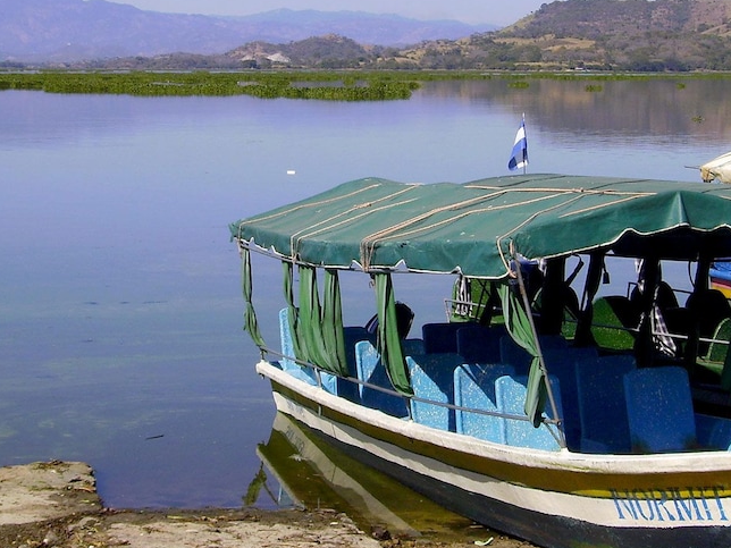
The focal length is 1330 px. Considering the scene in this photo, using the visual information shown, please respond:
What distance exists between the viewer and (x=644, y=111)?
60.2m

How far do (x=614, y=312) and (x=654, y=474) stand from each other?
4.21m

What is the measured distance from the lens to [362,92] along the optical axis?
7706cm

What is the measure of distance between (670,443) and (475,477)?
4.43 ft

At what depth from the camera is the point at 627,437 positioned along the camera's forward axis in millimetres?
9566

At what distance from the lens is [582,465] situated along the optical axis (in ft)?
27.2

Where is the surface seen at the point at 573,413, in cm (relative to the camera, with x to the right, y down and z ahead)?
(151, 101, 974)

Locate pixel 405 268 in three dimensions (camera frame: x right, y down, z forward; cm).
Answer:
(30, -4, 988)

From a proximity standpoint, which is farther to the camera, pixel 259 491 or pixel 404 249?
pixel 259 491

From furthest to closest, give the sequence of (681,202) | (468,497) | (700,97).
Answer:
(700,97)
(468,497)
(681,202)

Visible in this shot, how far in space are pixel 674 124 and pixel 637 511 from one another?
44.1 metres

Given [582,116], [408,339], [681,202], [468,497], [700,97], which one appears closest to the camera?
[681,202]

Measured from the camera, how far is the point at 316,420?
11711 mm

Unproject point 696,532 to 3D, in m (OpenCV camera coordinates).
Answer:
(1.99, 1.56, 8.12)

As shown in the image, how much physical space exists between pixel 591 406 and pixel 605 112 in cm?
5097

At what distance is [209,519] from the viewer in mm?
9882

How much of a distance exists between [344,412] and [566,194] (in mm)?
2640

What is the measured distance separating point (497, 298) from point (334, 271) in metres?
2.52

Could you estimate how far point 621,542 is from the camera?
8.47 m

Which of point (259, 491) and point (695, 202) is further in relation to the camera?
point (259, 491)

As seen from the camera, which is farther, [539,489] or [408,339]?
[408,339]

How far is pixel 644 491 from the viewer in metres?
8.16

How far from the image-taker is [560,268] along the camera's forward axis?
1155 cm
